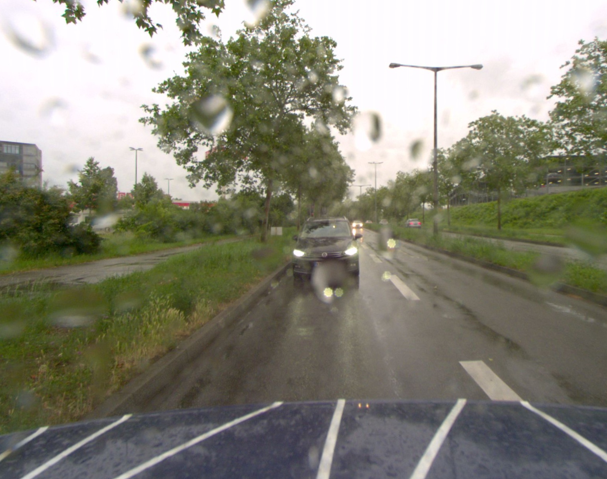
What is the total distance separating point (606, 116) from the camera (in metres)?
15.0

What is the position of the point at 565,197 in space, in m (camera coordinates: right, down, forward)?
(37.13, -5.79, 46.38)

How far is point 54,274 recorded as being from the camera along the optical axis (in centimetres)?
1230

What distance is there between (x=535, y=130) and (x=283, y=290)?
99.7ft

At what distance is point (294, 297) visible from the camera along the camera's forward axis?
26.1 ft

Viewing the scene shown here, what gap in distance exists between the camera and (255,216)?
36.8 meters

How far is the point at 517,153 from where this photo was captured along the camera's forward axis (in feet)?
107

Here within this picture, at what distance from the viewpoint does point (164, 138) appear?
14008 mm

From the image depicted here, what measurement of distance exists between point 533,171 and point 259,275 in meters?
27.3

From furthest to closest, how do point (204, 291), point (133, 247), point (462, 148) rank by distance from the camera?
point (462, 148), point (133, 247), point (204, 291)

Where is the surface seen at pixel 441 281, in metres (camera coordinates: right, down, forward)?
(3.61, 1.10, 8.93)

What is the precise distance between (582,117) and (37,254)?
26.2 metres

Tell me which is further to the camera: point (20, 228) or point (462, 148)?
point (462, 148)

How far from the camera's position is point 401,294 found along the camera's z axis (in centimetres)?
765

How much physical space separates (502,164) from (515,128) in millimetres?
3885

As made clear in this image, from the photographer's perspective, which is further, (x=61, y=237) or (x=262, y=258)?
(x=61, y=237)

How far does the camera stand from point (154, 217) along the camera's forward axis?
75.7 ft

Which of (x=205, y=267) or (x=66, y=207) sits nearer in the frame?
(x=205, y=267)

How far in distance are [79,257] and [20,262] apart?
244cm

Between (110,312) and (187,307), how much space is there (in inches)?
54.2

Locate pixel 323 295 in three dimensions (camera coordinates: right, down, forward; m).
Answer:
(0.50, 1.24, 7.99)

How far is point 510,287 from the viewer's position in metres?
7.95

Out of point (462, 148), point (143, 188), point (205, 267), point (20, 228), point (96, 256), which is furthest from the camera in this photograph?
point (143, 188)
